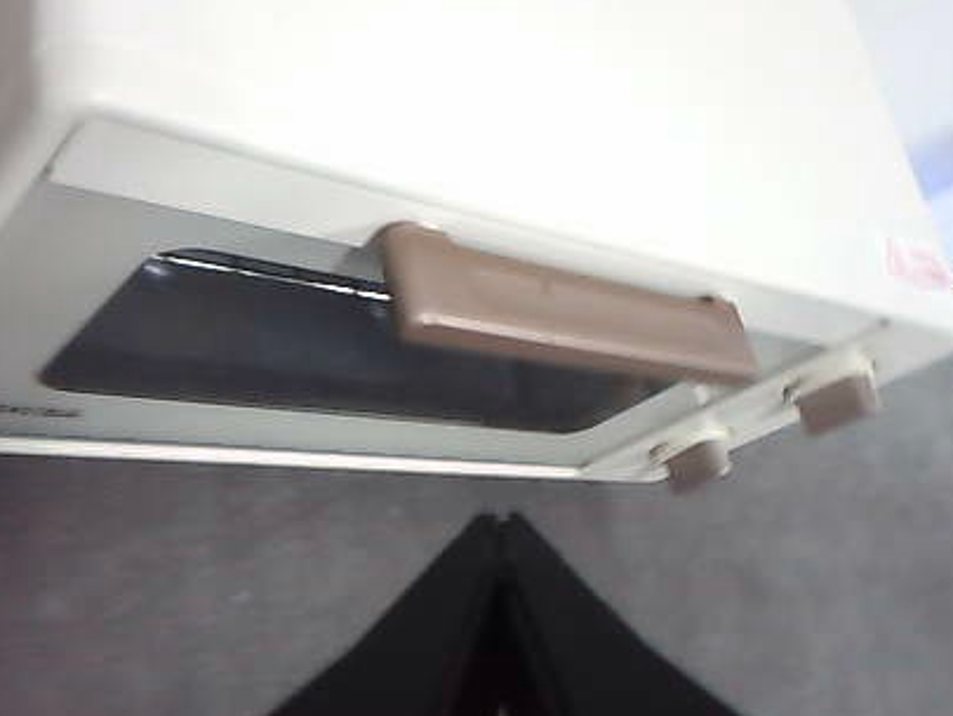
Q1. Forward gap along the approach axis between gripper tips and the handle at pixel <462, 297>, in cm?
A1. 13.4 cm.

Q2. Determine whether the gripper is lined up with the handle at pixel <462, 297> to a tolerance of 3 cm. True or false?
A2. True.

